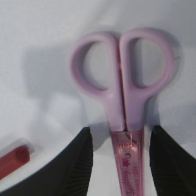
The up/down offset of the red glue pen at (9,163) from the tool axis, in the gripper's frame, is 17 mm down.
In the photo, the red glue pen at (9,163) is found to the left of the gripper.
